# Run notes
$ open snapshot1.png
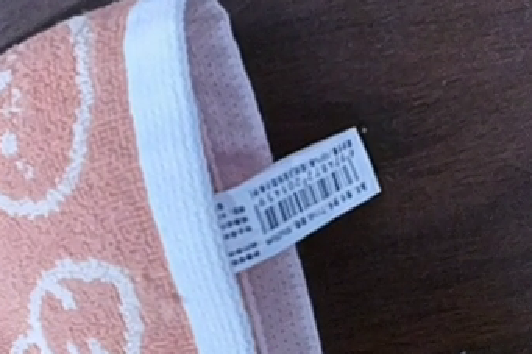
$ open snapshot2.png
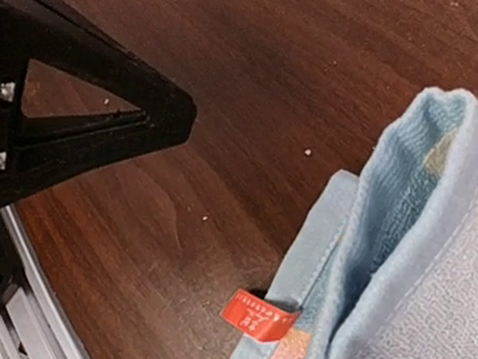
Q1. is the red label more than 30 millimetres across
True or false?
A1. False.

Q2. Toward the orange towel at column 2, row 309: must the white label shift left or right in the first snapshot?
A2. left

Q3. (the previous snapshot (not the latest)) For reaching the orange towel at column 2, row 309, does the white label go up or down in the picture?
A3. down

